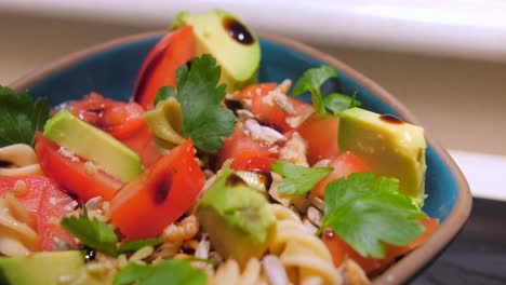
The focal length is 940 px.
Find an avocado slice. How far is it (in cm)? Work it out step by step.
Location: (236, 218)
Edges: (216, 178), (257, 257)
Span in pixels = sqrt((257 - 216)^2 + (257 - 178)^2) = 89 px
Real span ≈ 3.0 cm
Depth = focal length * real span / span in pixels = 940 * 3.0 / 89 = 31.7 cm
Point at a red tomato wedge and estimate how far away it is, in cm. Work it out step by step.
Location: (374, 262)
Edges: (332, 255), (435, 230)
Span in pixels = sqrt((435 - 332)^2 + (255 - 230)^2) = 106 px
Real span ≈ 3.6 cm
Depth = focal length * real span / span in pixels = 940 * 3.6 / 106 = 31.9 cm
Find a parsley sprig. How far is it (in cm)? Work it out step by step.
Location: (371, 213)
Edges: (325, 197), (421, 232)
Span in pixels = sqrt((421 - 325)^2 + (232 - 197)^2) = 102 px
Real span ≈ 3.5 cm
Depth = focal length * real span / span in pixels = 940 * 3.5 / 102 = 32.3 cm
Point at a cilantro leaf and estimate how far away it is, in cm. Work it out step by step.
Location: (101, 235)
Edges: (61, 222), (159, 243)
Span in pixels = sqrt((159 - 61)^2 + (243 - 222)^2) = 100 px
Real span ≈ 3.4 cm
Depth = focal length * real span / span in pixels = 940 * 3.4 / 100 = 32.0 cm
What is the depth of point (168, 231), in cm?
32.4
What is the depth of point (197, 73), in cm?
38.3
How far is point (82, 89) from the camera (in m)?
0.44
